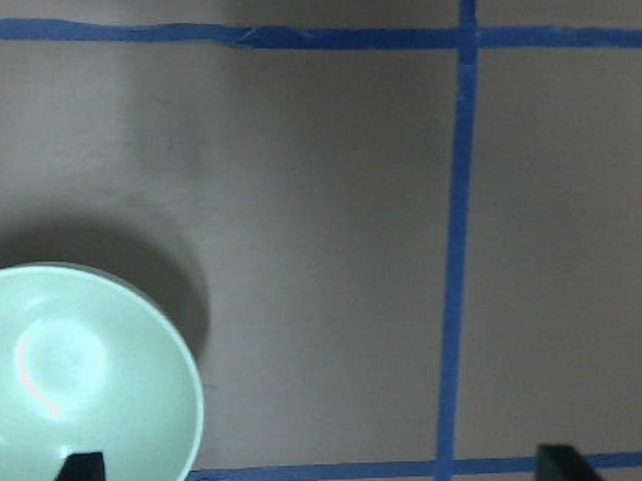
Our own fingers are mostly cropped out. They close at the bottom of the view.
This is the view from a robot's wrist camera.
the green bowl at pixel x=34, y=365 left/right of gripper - left
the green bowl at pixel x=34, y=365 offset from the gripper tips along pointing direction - 0.19 metres
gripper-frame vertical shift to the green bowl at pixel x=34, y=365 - down: 0.04 metres
